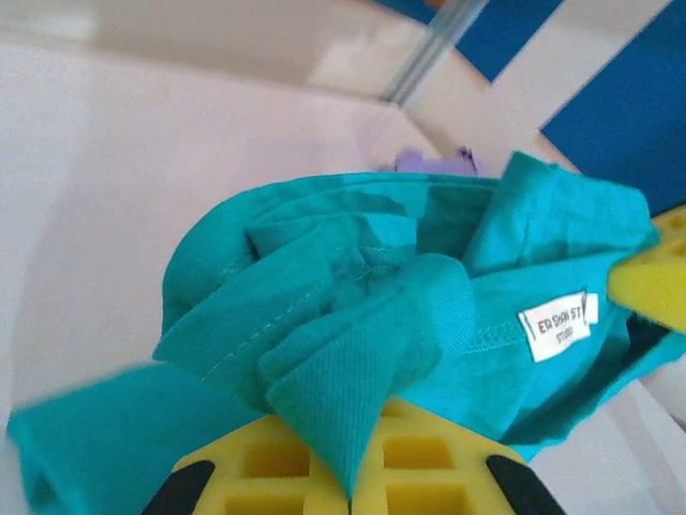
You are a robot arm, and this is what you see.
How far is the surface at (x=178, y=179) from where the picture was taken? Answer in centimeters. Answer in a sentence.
The surface at (x=178, y=179) sits about 34 cm away.
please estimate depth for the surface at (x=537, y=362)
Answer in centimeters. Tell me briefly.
13 cm.
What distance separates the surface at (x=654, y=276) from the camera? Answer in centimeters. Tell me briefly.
17 cm or so.
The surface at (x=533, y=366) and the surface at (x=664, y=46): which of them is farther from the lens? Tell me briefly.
Probably the surface at (x=664, y=46).
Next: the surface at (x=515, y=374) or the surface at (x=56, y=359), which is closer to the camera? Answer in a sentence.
It's the surface at (x=515, y=374).
